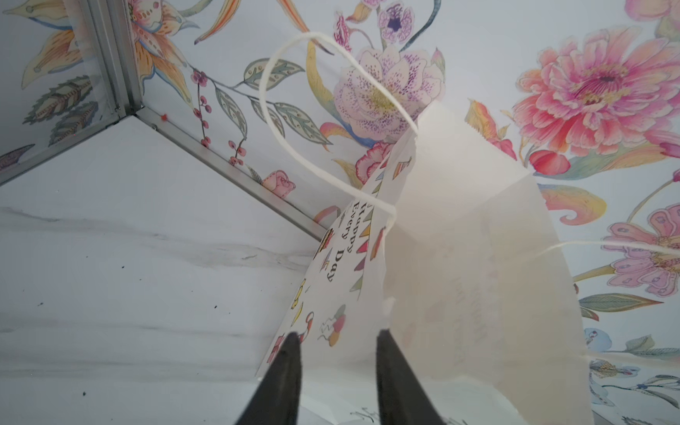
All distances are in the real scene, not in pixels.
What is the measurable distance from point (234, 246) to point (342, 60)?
0.27 meters

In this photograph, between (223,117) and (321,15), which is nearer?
(321,15)

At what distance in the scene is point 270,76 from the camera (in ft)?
1.06

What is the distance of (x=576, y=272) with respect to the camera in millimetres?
360

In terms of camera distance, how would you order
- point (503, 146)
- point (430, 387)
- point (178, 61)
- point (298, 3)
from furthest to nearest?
point (178, 61)
point (503, 146)
point (298, 3)
point (430, 387)

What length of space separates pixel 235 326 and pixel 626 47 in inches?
17.84

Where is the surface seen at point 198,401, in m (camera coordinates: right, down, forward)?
(-0.148, 0.184, 0.281)

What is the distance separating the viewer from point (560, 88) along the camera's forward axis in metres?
0.23

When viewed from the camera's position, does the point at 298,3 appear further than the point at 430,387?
Yes

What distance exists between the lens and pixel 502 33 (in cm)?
21.9

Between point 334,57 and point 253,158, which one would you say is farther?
point 253,158

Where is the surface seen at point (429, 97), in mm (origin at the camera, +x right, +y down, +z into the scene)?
(96, -116, 276)

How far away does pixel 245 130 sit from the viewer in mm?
396

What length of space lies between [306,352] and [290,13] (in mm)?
296

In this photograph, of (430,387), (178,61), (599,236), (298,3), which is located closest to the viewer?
(430,387)

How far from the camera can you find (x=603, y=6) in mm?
189

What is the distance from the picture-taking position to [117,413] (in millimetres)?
254

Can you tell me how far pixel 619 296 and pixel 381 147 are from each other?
1.239ft

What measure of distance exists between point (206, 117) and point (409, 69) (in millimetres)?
317

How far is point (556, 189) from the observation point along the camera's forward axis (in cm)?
29.4

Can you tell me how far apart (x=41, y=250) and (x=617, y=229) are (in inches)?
25.24

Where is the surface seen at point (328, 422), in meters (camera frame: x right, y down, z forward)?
(-0.013, 0.231, 0.319)

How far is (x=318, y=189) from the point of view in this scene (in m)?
0.42
